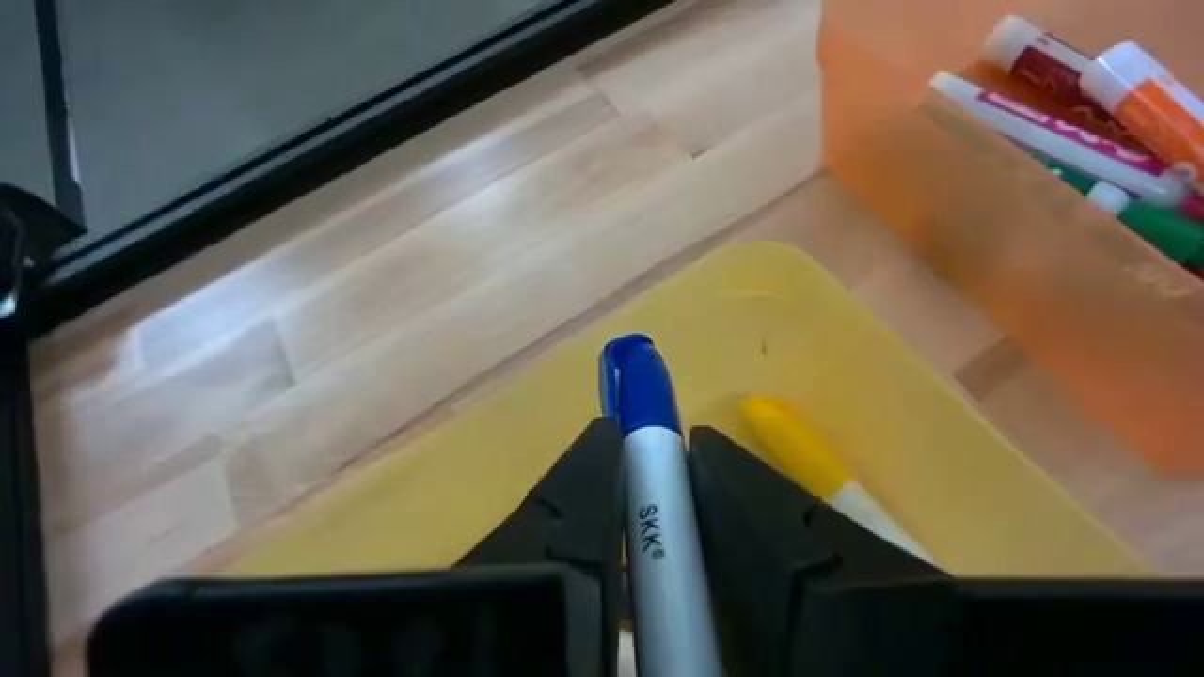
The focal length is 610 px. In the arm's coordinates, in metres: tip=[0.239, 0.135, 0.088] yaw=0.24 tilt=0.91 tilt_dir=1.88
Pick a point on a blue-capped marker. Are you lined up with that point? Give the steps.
Blue-capped marker: pixel (648, 493)
Going straight down, the gripper lands at: (663, 450)
Error right in the image ≈ -0.003 m
Error up in the image ≈ -0.013 m
Image right, in the arm's axes = (cos(yaw), sin(yaw)) = (cos(0.24), sin(0.24)) = (0.971, 0.238)
Image up, in the arm's axes = (-sin(yaw), cos(yaw)) = (-0.238, 0.971)
Move = error right × image right + error up × image up = -0.003 × (0.971, 0.238) + (-0.013) × (-0.238, 0.971) = (0.000, -0.013) m
New position = tip + move = (0.239, 0.135) + (0.000, -0.013) = (0.239, 0.122) m
Length of the move = √(0.000² + (-0.013)²) = 0.013 m
Lined up (within 0.02 m)? 0.013 < 0.02, so yes
